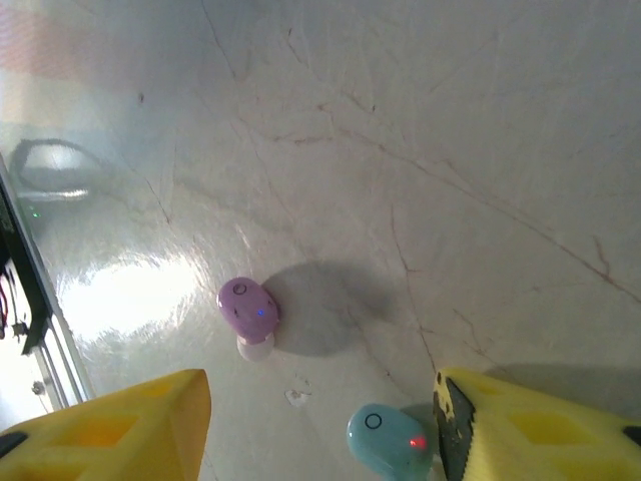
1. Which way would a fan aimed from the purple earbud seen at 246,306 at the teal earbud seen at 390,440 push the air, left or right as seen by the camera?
right
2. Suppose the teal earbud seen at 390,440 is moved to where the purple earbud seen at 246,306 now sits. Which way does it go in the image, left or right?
left
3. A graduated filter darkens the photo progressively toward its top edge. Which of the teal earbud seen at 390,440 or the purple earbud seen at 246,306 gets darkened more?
the purple earbud
